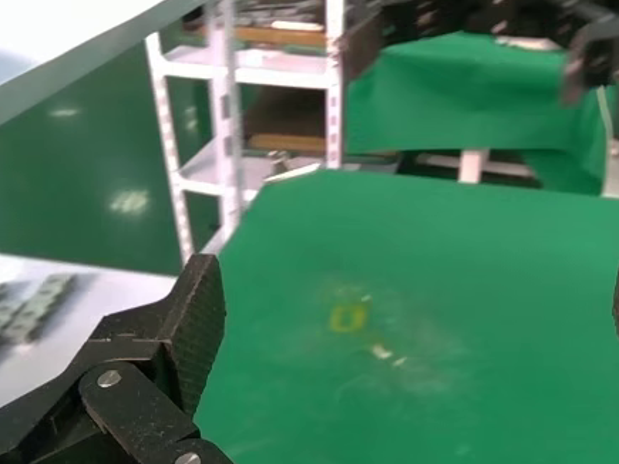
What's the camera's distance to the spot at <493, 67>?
1.23 m.
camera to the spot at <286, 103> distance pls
1.88 m.
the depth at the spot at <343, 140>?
1.44 m.
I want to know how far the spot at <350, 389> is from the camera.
0.51 m.
